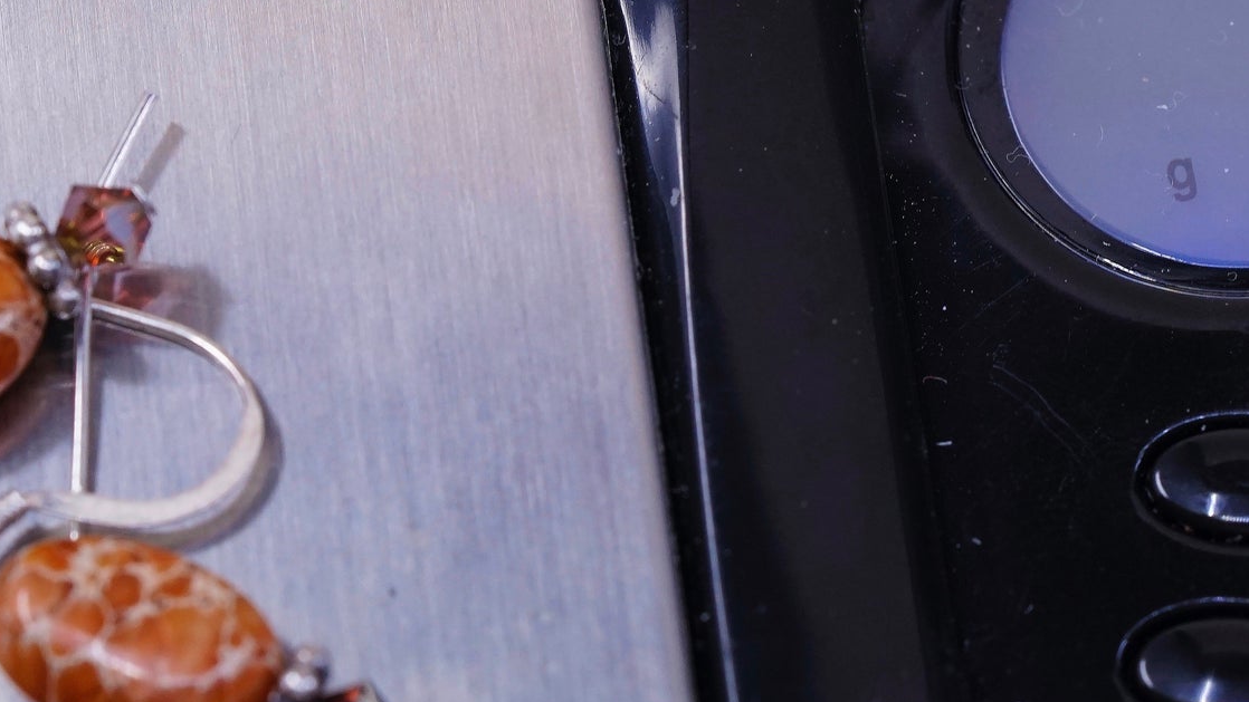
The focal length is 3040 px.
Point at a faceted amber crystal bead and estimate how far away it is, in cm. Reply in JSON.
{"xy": [102, 227], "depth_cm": 13.2}
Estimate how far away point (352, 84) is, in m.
0.139
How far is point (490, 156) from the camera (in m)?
0.137
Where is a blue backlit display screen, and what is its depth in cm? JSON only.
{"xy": [1242, 54], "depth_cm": 14.7}
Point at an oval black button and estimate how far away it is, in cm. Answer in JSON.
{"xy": [1247, 480], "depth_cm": 13.8}
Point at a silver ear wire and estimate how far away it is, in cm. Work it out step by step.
Location: (85, 321)
Edges: (72, 489), (149, 89)
Size in the image = sqrt((149 - 72)**2 + (489 - 89)**2) = 407 px
Physical size ~ 1.8 cm
Distance = focal length * physical size / size in the image = 3040 * 1.8 / 407 = 13.4 cm
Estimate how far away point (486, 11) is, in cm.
14.1
